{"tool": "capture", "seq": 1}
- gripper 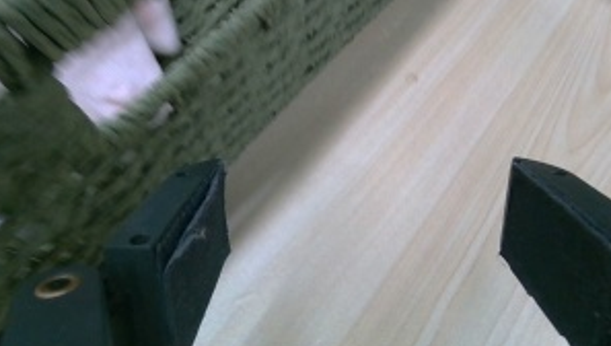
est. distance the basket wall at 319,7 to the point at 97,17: 96 mm
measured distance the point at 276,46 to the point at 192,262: 95 mm
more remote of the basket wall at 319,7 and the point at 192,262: The basket wall at 319,7
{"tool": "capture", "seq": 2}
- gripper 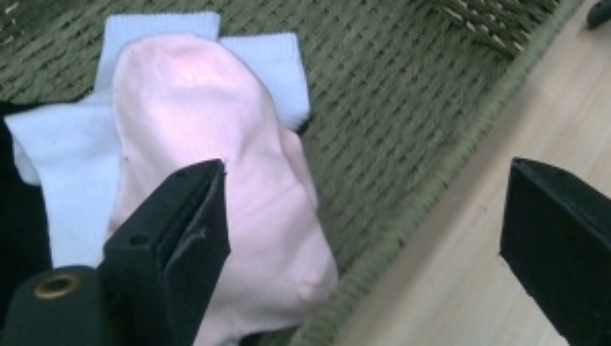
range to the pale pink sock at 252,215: 200 mm
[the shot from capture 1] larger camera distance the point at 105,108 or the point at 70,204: The point at 105,108
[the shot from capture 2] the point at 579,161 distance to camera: 286 mm
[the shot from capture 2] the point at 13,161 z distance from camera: 232 mm
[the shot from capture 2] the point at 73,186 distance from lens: 213 mm
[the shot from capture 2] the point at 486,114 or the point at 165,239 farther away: The point at 486,114
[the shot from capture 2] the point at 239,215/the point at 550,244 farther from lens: The point at 239,215
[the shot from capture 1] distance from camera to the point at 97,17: 83 mm
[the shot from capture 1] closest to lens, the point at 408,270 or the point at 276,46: The point at 276,46
